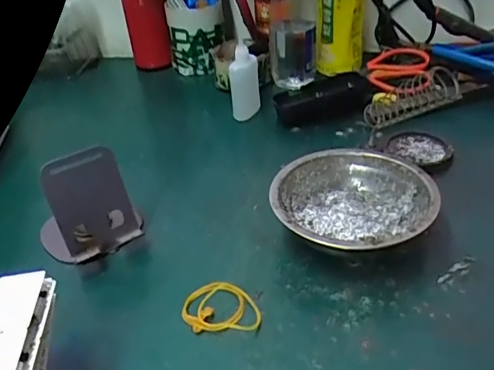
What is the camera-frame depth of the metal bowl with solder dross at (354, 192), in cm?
38.2
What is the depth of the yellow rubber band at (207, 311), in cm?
33.8
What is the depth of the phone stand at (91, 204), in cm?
39.0
